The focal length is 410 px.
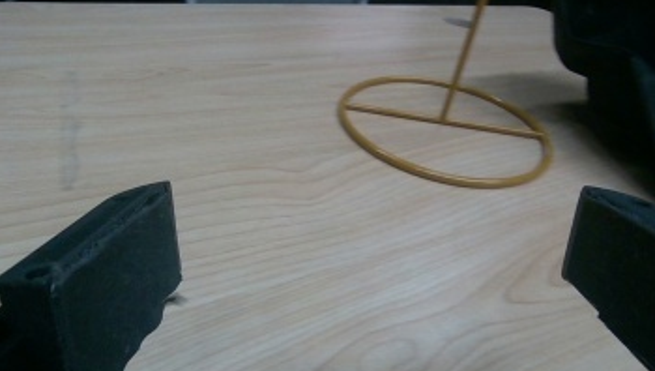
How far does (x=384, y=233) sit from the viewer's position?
0.21m

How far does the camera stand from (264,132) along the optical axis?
272mm

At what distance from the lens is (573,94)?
396mm

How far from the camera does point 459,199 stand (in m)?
0.24

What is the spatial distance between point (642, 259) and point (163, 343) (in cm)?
14.5

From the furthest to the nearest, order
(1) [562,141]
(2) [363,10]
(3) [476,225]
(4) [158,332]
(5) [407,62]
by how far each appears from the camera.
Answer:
(2) [363,10]
(5) [407,62]
(1) [562,141]
(3) [476,225]
(4) [158,332]

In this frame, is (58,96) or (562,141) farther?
(562,141)

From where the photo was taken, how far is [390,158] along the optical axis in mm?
257

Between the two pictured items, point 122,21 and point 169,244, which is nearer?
point 169,244

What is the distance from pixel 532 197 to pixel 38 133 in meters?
0.30

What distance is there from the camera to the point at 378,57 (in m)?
0.42

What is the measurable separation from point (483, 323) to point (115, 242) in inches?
5.94

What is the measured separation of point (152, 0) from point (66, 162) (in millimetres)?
1581

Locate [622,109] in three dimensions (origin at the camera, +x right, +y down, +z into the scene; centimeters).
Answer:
(21.3, -5.5, 28.8)

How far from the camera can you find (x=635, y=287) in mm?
74

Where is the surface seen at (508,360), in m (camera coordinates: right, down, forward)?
(0.070, 0.068, 0.156)

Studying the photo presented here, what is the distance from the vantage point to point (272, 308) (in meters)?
0.16

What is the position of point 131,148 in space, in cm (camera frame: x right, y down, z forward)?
(-11.6, -2.2, 24.2)

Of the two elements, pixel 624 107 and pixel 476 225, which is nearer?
pixel 476 225

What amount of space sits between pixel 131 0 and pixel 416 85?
1509mm

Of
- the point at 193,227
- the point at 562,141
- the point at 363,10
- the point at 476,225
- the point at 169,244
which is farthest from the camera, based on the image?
the point at 363,10

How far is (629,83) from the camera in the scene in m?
0.27

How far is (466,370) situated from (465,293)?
3.7cm
